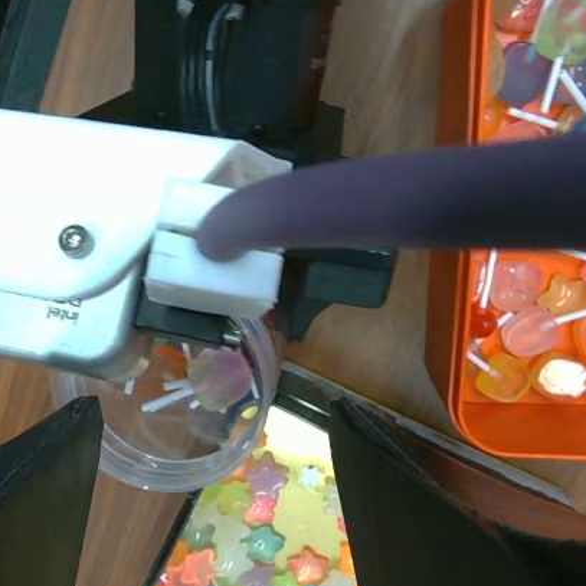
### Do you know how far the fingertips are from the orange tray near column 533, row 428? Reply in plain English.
15.4 cm in a straight line.

